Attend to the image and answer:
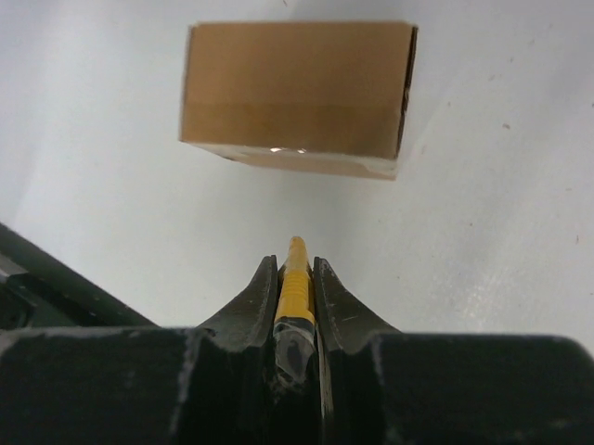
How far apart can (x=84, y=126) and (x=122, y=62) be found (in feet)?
0.22

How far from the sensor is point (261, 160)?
245mm

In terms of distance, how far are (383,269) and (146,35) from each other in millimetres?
274

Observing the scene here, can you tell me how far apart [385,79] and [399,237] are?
0.13 m

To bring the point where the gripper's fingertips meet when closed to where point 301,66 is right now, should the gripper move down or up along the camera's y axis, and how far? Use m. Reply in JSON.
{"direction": "up", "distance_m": 0.091}

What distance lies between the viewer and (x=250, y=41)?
6.86 inches

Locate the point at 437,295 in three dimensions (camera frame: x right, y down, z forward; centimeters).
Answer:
(9.5, 4.9, 25.3)

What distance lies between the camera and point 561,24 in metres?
0.23

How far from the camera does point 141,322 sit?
1.034ft

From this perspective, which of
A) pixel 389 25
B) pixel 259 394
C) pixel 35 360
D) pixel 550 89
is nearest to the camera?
pixel 35 360

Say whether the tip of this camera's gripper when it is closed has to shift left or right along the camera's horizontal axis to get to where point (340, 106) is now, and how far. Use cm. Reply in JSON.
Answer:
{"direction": "right", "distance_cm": 1.9}

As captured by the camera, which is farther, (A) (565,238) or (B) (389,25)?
(A) (565,238)

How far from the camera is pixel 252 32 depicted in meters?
0.17

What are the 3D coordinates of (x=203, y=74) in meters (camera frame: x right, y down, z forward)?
(-0.049, -0.075, 0.181)

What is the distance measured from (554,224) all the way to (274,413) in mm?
235

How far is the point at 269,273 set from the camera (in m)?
0.12

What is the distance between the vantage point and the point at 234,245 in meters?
0.29

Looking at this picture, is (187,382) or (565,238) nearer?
(187,382)

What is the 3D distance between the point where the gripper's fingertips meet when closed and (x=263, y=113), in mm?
76

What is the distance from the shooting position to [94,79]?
31.8 centimetres

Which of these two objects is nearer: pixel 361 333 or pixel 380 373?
pixel 380 373

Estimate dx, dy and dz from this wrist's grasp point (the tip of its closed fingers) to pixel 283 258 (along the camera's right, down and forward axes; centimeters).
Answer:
(-1.2, 0.9, 13.1)

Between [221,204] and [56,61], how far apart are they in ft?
0.69

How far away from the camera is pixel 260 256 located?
0.934ft

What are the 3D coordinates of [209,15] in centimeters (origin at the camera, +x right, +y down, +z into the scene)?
(-7.4, -16.9, 29.0)

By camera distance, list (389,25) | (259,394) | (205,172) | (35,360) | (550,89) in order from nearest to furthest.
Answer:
(35,360), (259,394), (389,25), (550,89), (205,172)

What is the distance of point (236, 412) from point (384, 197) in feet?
0.72
